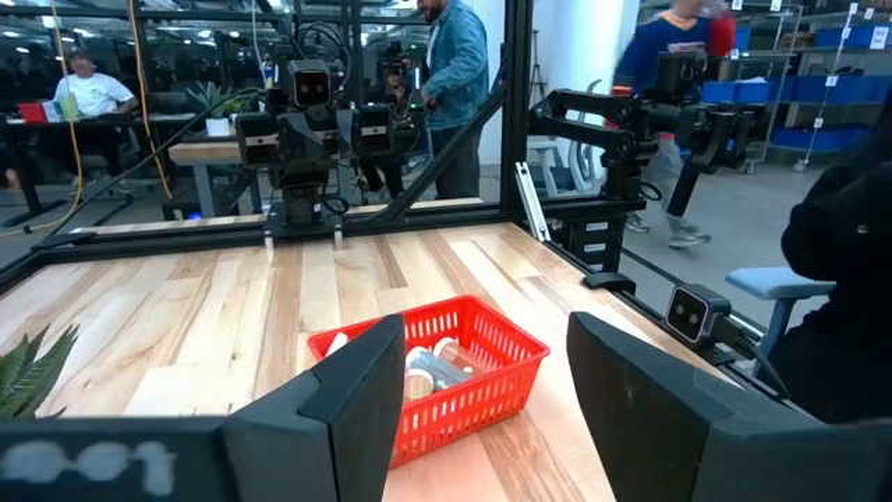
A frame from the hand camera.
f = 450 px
<question>Should the end effector go left or right so it's aligned with the basket located at x=445, y=366?</question>
<answer>left</answer>
<question>To line the tool tip up with the basket located at x=445, y=366, do you move up or down in the image?</question>
<answer>down</answer>
<question>I want to know how far the basket located at x=445, y=366 is from the camera. In mm, please.</question>
<answer>~363mm</answer>
